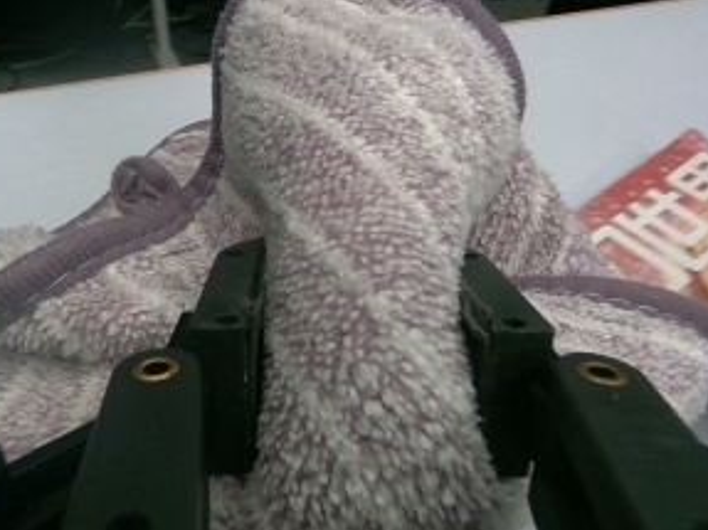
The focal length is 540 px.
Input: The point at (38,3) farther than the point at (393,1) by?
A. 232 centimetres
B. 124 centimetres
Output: B.
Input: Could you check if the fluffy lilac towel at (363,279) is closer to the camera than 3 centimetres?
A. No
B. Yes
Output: A.
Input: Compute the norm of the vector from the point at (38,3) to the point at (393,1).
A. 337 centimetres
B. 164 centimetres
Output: B.
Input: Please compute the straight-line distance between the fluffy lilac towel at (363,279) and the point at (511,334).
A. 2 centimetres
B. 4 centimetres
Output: A.
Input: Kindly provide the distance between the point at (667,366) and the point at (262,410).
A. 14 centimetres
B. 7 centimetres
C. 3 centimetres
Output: B.
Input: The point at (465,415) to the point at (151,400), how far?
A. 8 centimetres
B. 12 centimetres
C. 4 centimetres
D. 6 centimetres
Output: C.
